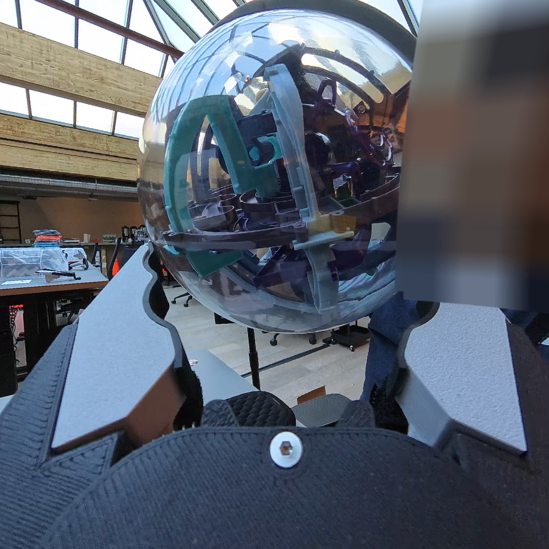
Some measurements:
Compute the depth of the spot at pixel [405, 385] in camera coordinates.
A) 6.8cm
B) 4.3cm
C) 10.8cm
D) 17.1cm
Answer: A
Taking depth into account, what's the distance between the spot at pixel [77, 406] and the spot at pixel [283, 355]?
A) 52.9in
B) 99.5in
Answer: B
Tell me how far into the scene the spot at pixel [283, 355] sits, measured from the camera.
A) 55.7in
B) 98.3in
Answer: B
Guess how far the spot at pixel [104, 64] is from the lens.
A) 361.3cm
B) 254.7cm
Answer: A
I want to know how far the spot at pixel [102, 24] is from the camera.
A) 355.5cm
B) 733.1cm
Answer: A
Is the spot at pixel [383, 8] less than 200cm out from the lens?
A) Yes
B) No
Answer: B
